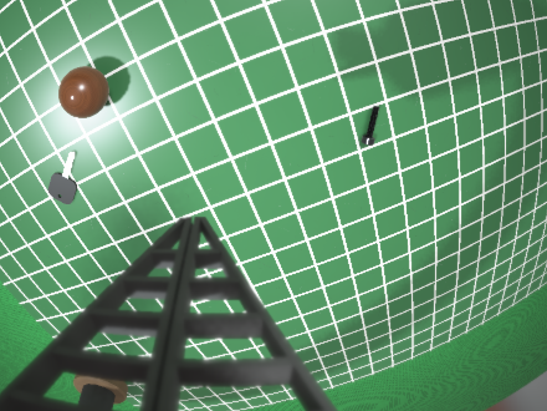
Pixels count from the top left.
Input: From the fingertips, how far forward (along the gripper axis) is the key?
A) 0.157 m
B) 0.342 m
Output: A) 0.157 m
Input: Is the ball less than 0.2 m from the gripper's fingertips?
A) No
B) Yes
Output: B) Yes
Input: Which is nearer to the fingertips of the gripper, the point at [460, 110] or the point at [398, 138]?
A) the point at [460, 110]
B) the point at [398, 138]
Output: B) the point at [398, 138]
Input: How far in front of the tool tip does the bolt sit along the gripper's axis, ignoring sideways offset?
A) 0.097 m
B) 0.154 m
C) 0.061 m
Output: B) 0.154 m
Input: In this wrist-cam shot, is the key right of the fingers?
A) No
B) Yes
Output: A) No
